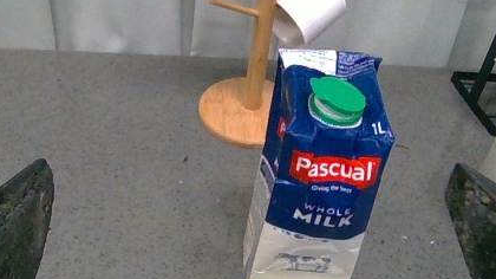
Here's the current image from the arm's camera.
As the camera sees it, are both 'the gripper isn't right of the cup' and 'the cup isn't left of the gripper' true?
Yes

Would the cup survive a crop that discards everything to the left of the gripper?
Yes

